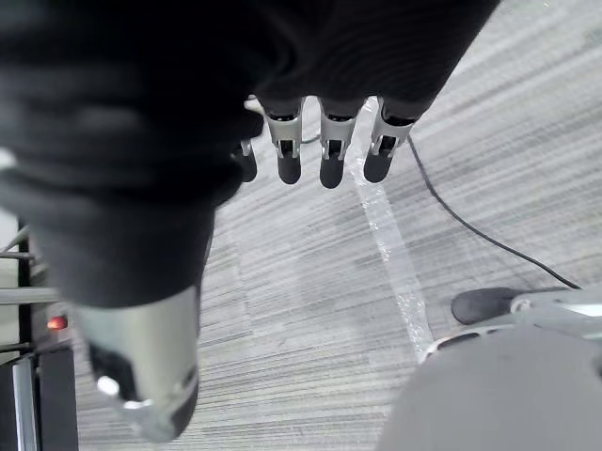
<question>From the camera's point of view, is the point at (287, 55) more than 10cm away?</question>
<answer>no</answer>
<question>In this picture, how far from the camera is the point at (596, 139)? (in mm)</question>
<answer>456mm</answer>
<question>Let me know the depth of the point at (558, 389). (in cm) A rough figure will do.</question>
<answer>14cm</answer>
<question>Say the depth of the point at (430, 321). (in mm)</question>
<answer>561mm</answer>
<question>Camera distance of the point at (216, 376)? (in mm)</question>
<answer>810mm</answer>
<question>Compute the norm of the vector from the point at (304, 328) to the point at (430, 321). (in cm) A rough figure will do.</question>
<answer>28cm</answer>
